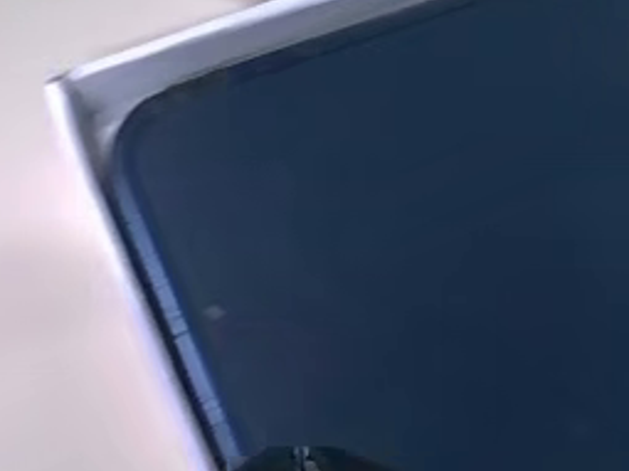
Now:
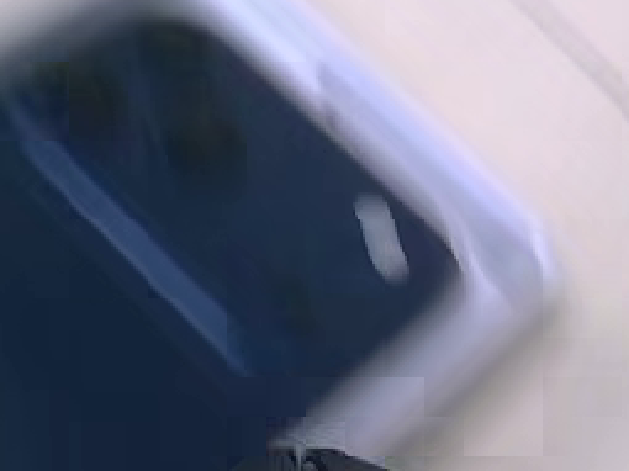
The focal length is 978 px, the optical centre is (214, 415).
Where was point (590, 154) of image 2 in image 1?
out of view
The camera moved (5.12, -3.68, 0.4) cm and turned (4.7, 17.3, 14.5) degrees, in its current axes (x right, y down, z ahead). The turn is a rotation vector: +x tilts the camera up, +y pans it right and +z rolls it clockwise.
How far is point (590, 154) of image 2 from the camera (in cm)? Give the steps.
Match in image 1: out of view, so can't triangulate
Estimated depth ≈ 19.6 cm
